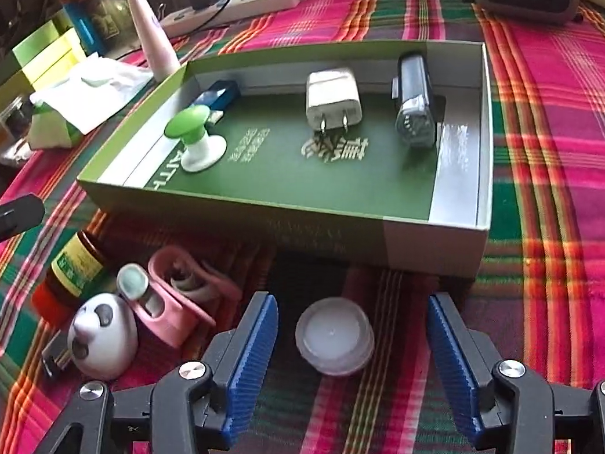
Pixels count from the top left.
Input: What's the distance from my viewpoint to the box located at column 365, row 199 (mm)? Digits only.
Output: 179
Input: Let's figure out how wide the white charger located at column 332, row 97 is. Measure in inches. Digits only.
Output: 1.2
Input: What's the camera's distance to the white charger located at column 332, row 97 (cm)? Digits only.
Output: 20.7
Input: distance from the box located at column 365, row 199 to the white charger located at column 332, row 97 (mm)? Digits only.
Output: 71
